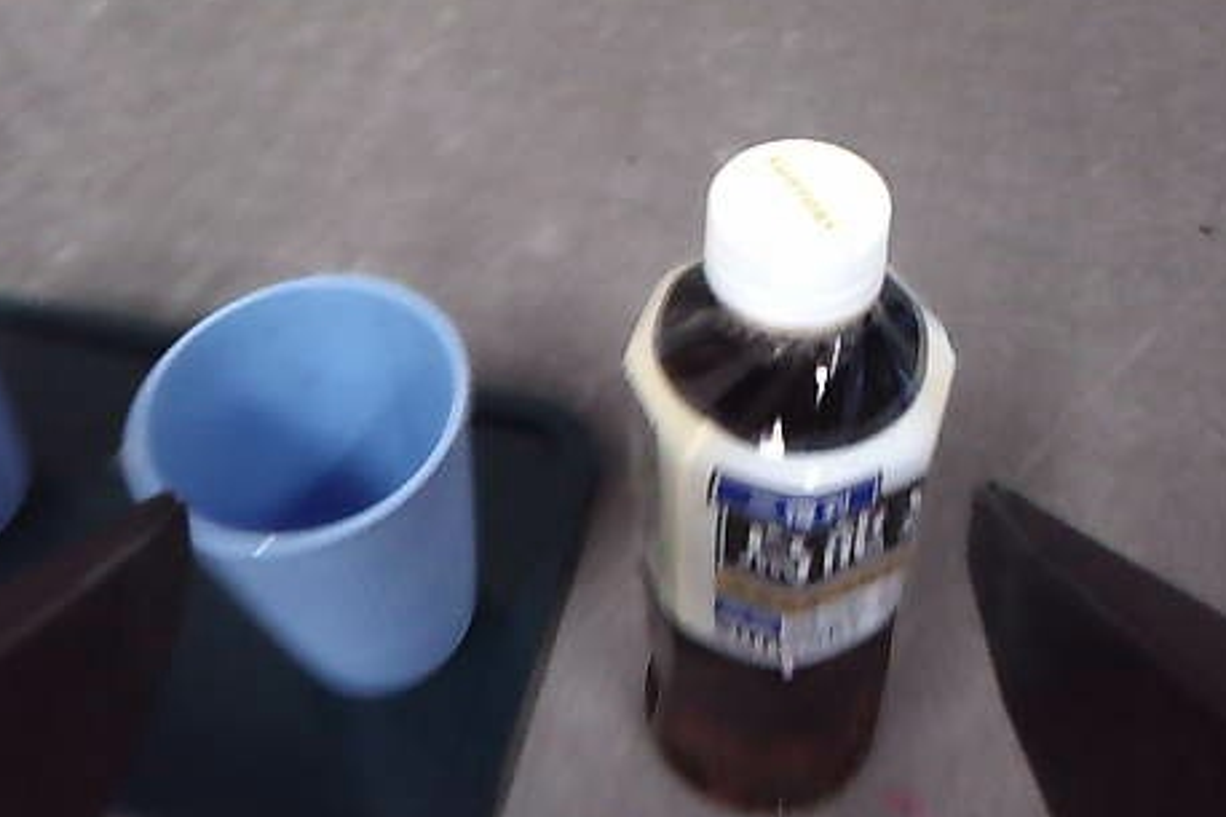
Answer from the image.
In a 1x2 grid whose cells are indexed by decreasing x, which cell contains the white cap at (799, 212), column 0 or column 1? Column 0
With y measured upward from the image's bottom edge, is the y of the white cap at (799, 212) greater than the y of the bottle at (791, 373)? Yes
